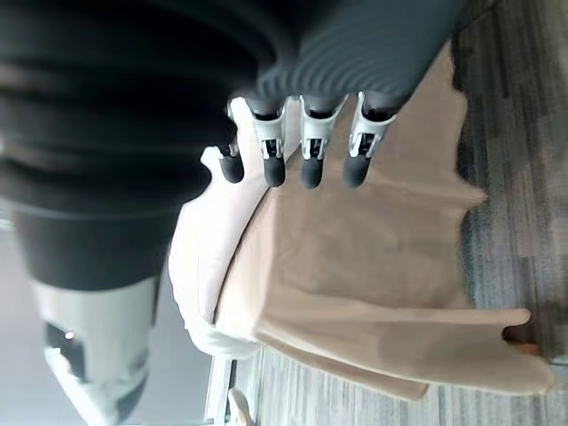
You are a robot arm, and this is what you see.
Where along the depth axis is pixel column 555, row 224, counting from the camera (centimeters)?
The depth is 48.5 cm.

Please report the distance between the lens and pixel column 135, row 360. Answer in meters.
About 0.084 m.

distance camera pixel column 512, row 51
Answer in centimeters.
59.4 cm.

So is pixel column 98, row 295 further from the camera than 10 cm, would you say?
nope

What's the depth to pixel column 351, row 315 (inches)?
That's 15.0 in.

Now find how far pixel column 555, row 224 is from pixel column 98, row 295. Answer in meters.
Around 0.678 m, point to point.

